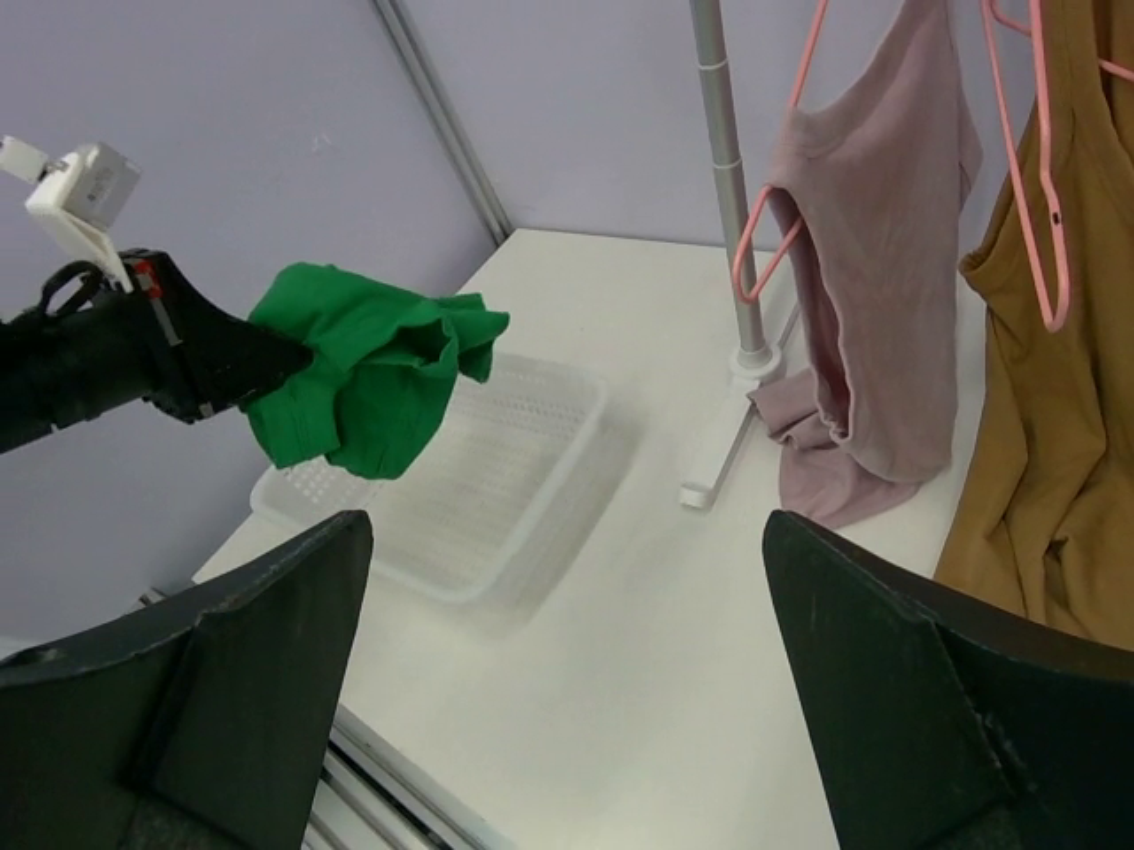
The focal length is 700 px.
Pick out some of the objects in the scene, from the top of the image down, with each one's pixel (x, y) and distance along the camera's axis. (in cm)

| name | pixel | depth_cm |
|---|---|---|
| mauve cloth | [879, 179] | 45.1 |
| white metal garment rack | [755, 362] | 71.6 |
| white plastic basket | [475, 507] | 76.1 |
| brown cloth | [1042, 530] | 50.1 |

